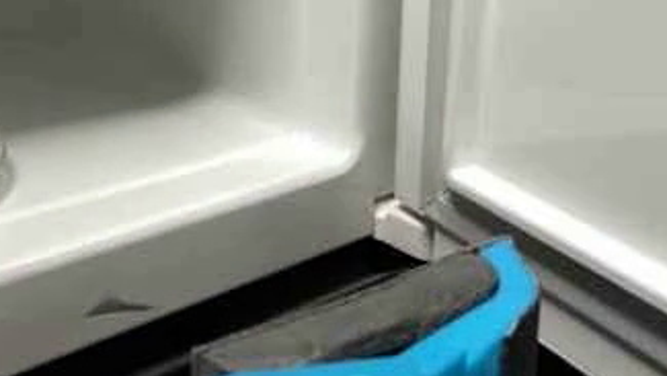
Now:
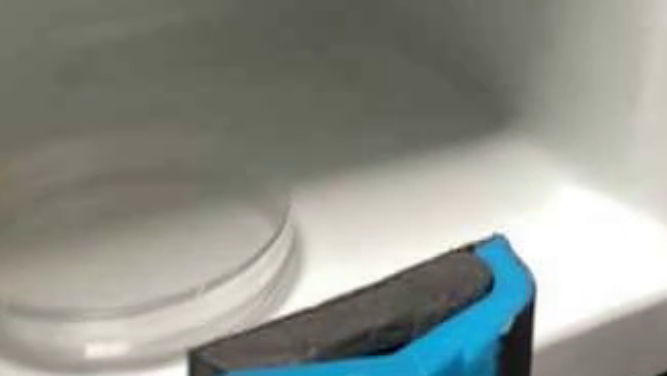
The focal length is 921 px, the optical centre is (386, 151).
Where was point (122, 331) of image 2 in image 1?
out of view
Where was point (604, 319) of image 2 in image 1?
[276, 196]
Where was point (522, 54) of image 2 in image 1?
[208, 23]
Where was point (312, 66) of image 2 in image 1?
[25, 62]
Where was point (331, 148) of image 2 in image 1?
[42, 112]
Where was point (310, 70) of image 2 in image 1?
[23, 65]
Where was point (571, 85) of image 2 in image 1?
[247, 38]
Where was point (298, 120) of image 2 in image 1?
[11, 97]
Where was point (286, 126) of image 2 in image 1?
out of view
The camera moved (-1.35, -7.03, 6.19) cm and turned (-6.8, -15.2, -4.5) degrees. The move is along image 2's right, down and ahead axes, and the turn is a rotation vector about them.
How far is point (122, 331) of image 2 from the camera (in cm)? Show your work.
Match in image 1: out of view, so can't triangulate
Depth ≈ 23.6 cm
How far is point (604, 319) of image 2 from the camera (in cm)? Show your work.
Match in image 1: (276, 196)
Lens distortion: small
Without the rotation = (276, 196) rotated by (6.8, 15.2, 4.5) degrees = (523, 87)
Parallax in y = 87 − 319 = -232 px
Pixels from centre = 87 − 151 = -64 px
Depth = (focal length × move down − pixels from centre × move ahead) / parallax = (921 × (-7.03) − (-64) × 6.19) / (-232) = (-6474.63 − (-396.16)) / (-232) = -6078.47 / (-232) = 26.2 cm
